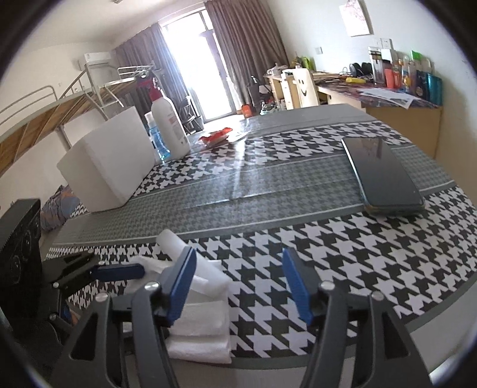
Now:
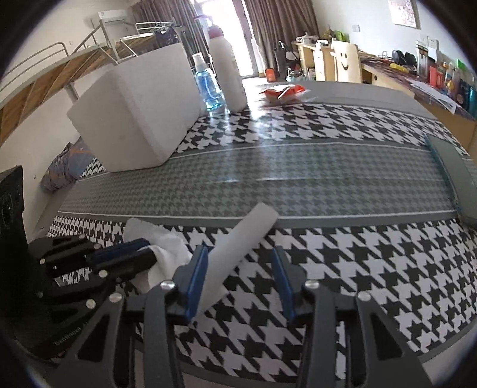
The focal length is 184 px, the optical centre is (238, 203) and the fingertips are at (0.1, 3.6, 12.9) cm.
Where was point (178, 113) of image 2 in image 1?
[134, 166]
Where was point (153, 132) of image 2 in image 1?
[114, 183]
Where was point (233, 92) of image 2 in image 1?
[173, 144]
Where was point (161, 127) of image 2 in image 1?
[120, 178]
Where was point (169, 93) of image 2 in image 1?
[126, 152]
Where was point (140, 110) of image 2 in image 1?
[104, 167]
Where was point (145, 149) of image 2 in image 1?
[111, 195]
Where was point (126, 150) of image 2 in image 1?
[98, 196]
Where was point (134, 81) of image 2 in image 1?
[99, 146]
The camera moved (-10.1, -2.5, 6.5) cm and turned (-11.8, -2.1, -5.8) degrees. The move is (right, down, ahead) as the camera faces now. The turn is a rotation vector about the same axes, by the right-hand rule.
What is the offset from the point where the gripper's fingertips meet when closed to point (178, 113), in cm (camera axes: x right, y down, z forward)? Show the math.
Match in image 1: (134, 166)
Lens distortion: too large to triangulate
Depth ≈ 26.1 cm
Right of the camera ≈ -9.8 cm
Down from the camera ≈ -14.6 cm
Offset = (right, down, depth) - fingertips = (-9.8, -14.6, 26.1) - (0.1, 3.6, 12.9) = (-9.9, -18.2, 13.2) cm
Would closing now pinch that exact spot? no
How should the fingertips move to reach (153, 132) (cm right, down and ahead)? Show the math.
Match in image 1: (114, 183)
Lens distortion: too large to triangulate
Depth ≈ 21.3 cm
Right of the camera ≈ -11.4 cm
Down from the camera ≈ -9.5 cm
Offset = (right, down, depth) - fingertips = (-11.4, -9.5, 21.3) - (0.1, 3.6, 12.9) = (-11.5, -13.1, 8.4) cm
Would closing now pinch that exact spot? no
